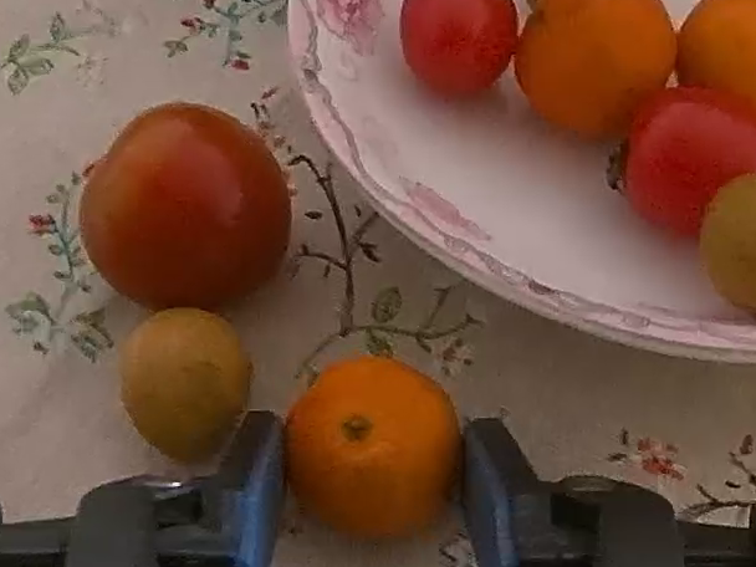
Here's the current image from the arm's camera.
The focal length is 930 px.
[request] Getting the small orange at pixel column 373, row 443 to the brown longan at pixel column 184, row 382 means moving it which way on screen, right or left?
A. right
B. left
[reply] B
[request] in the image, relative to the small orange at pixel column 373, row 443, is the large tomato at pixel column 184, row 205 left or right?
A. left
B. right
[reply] A
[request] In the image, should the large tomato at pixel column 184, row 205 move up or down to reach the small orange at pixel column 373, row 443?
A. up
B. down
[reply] B
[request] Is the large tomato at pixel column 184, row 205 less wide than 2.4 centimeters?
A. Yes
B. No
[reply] B
